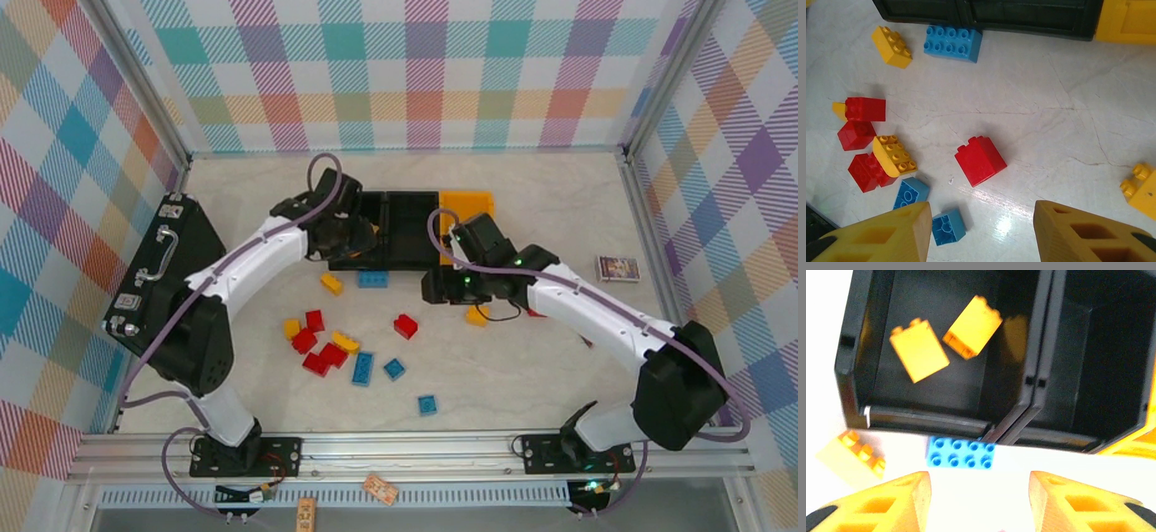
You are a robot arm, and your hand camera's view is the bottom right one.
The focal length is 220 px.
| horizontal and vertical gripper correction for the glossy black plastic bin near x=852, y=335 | 6.7 centimetres left and 5.4 centimetres up |
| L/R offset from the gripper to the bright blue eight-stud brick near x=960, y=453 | 1.6 centimetres left |
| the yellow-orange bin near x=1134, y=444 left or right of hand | right |
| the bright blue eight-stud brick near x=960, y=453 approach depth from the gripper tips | 8.9 centimetres |
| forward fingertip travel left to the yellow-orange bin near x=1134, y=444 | 11.8 centimetres |
